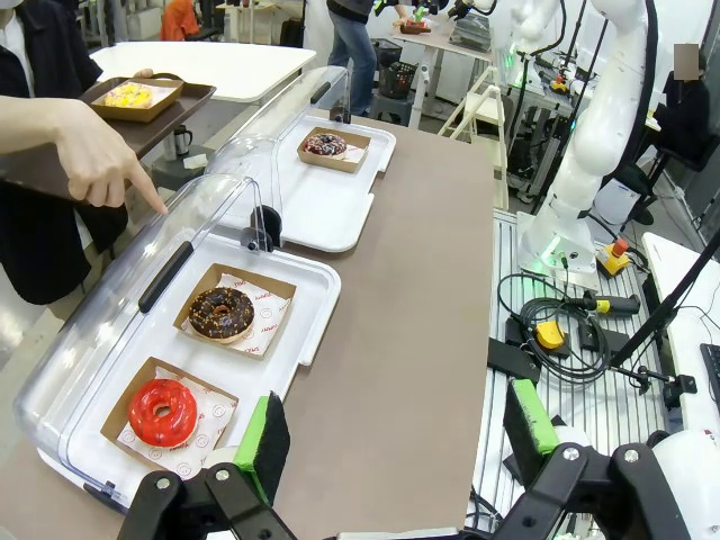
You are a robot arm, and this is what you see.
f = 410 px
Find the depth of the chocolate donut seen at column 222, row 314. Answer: Its depth is about 557 millimetres.
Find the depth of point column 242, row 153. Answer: Its depth is about 581 millimetres.
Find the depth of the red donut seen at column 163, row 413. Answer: Its depth is about 446 millimetres.
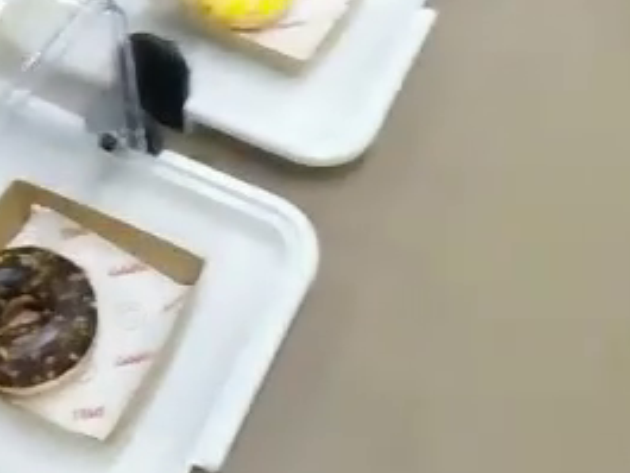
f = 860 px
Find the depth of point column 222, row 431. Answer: Its depth is about 478 millimetres.
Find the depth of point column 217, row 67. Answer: Its depth is about 636 millimetres.
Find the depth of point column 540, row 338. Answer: Its depth is about 560 millimetres.
